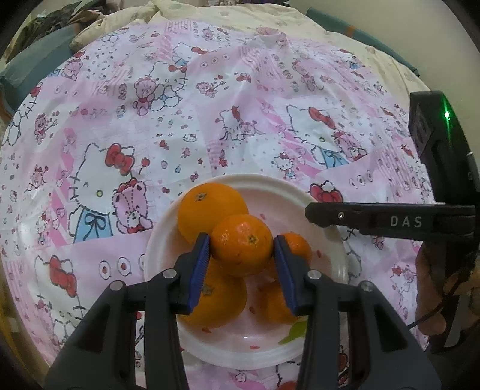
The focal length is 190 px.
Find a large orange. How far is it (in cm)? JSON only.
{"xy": [210, 210], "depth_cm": 13.9}
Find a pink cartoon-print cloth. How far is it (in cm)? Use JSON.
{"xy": [210, 120], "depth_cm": 23.2}
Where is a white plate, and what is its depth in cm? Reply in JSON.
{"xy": [339, 255], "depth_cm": 16.8}
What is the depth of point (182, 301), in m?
0.063
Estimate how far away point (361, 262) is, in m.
0.182
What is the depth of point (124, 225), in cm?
16.0
